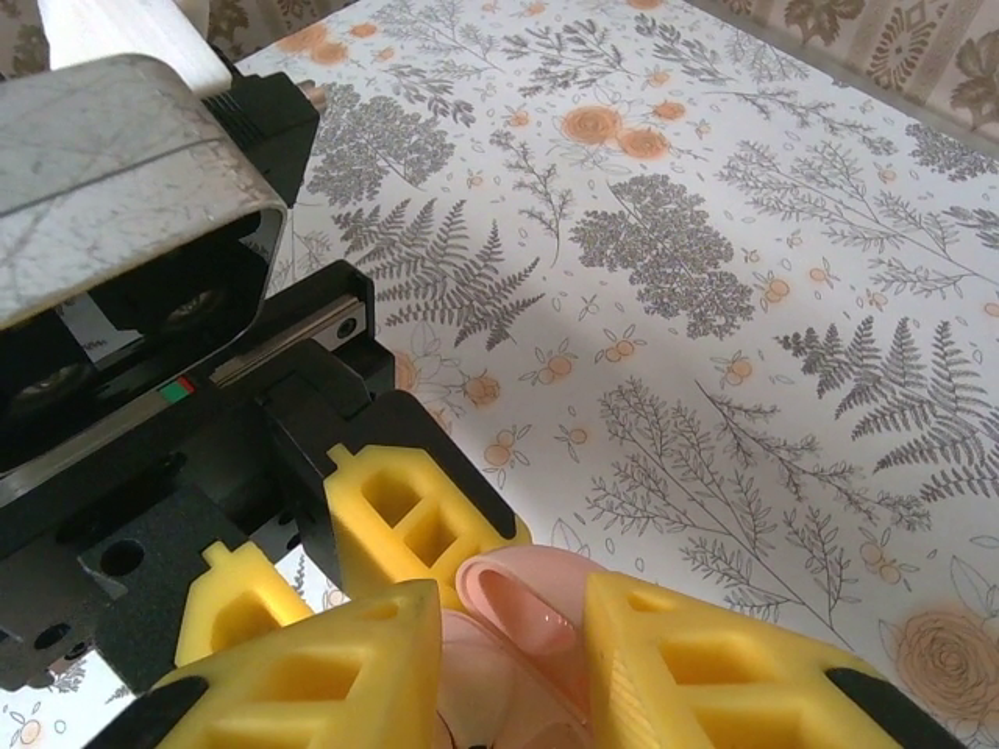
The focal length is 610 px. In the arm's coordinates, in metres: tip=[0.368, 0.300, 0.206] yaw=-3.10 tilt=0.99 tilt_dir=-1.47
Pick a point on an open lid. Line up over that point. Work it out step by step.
Open lid: at (539, 601)
Spot straight below the gripper: (516, 615)
Offset right in the image ≈ 0.004 m
Offset up in the image ≈ 0.002 m
Image right, in the arm's axes = (cos(yaw), sin(yaw)) = (cos(-3.10), sin(-3.10)) = (-0.999, -0.042)
Image up, in the arm's axes = (-sin(yaw), cos(yaw)) = (0.042, -0.999)
Move = offset right · image right + offset up · image up = 0.004 · (-0.999, -0.042) + 0.002 · (0.042, -0.999) = (-0.004, -0.002) m
New position = tip + move = (0.368, 0.300) + (-0.004, -0.002) = (0.364, 0.298) m
Length of the move = √((-0.004)² + (-0.002)²) = 0.004 m
Lined up to begin with (within 0.02 m)? 0.004 < 0.02, so yes
